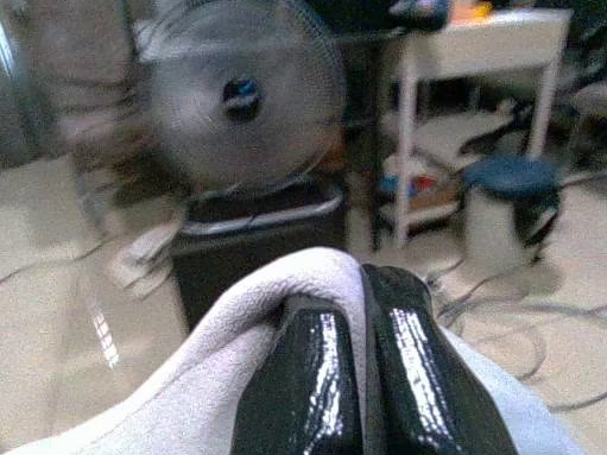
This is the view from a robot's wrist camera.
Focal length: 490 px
Operator: I'd like the distance from the camera to the point at <282, 157>. Tell me briefly.
Robot: Around 113.2 centimetres.
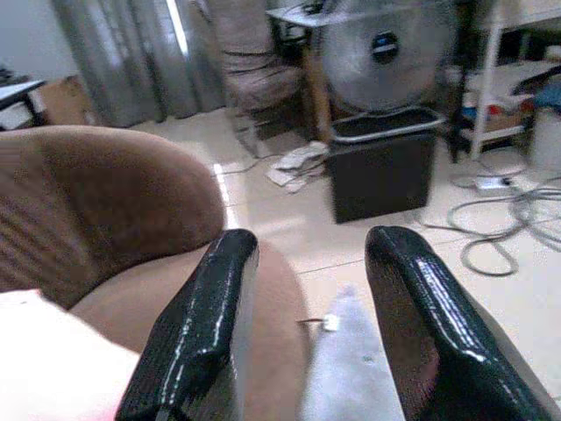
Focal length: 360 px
Operator: I'd like the distance from the camera to the point at <298, 169>. Tell me briefly.
Robot: Around 168.3 centimetres.
